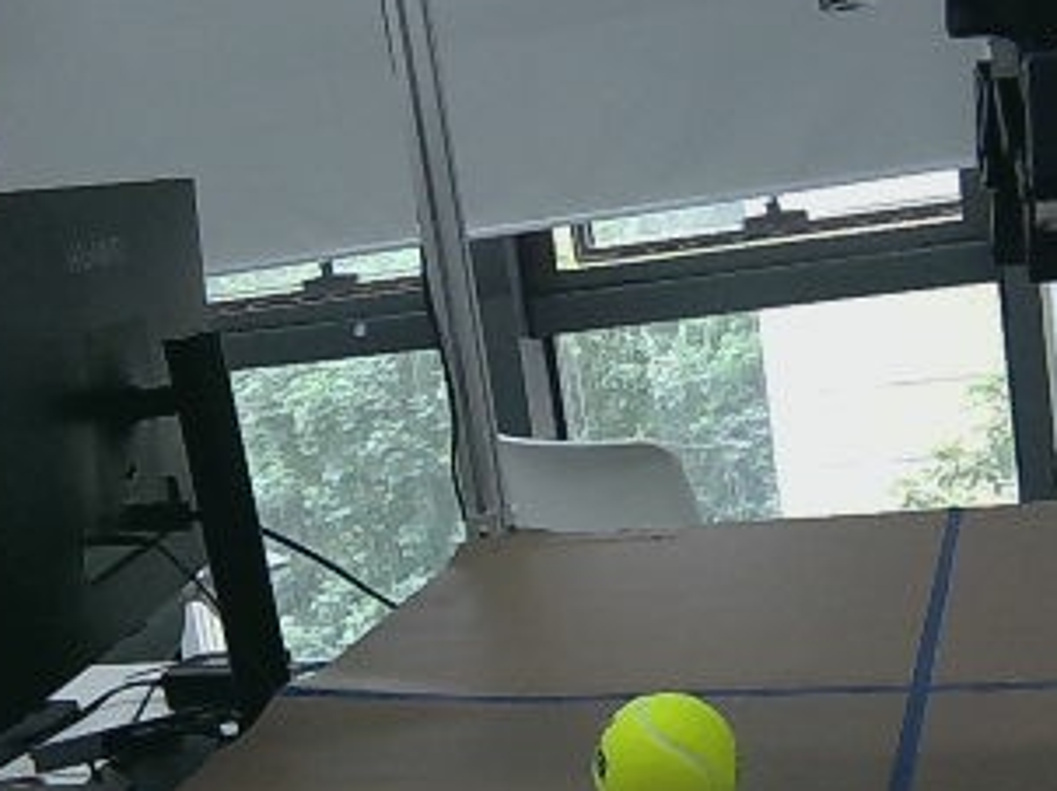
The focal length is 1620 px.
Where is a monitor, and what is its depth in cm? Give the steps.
Location: (64, 425)
Endpoints: (42, 191), (102, 657)
Apparent size = √((102 - 42)² + (657 - 191)²) = 470 px
True size ≈ 31.3 cm
Depth = focal length × true size / apparent size = 1620 × 31.3 / 470 = 107.9 cm
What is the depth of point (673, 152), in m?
2.454
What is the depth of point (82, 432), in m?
1.097
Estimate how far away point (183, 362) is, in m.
1.124
